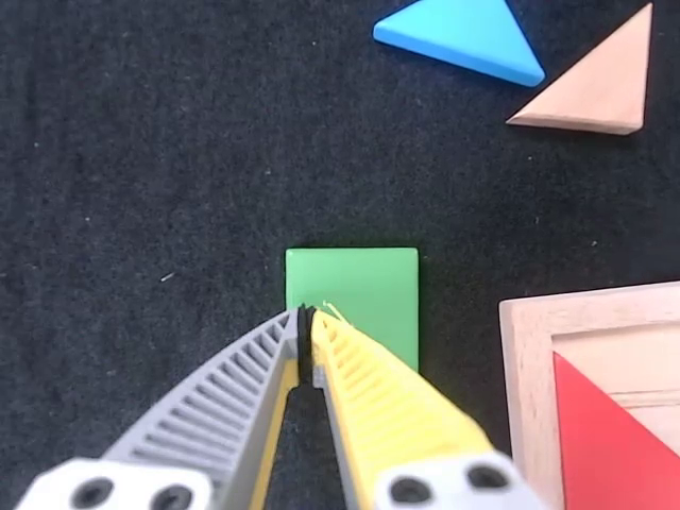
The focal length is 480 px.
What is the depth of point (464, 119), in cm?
13.4
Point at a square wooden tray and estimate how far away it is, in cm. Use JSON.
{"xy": [526, 360], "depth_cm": 13.1}
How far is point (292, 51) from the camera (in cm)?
13.2
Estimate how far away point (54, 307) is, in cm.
13.2
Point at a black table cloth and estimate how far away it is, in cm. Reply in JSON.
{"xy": [138, 159], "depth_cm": 13.2}
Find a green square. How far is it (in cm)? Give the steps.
Position in the image: (353, 292)
Edge pixels: (286, 309), (419, 309)
Apparent size = 419 - 286 = 133 px
True size: about 3.5 cm
Depth = focal length * true size / apparent size = 480 * 3.5 / 133 = 12.6 cm
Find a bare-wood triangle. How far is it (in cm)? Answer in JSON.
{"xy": [595, 90], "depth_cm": 12.8}
